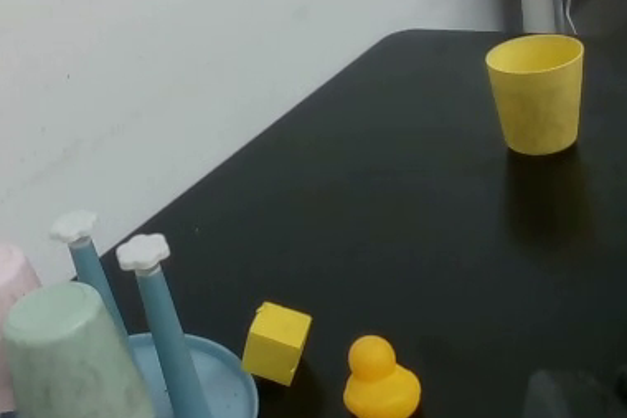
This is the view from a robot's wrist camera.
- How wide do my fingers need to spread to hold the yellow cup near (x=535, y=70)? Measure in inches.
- About 2.7 inches across.
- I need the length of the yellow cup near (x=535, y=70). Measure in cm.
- Roughly 10.8 centimeters.
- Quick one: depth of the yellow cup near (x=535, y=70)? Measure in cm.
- I'd estimate 89.9 centimeters.
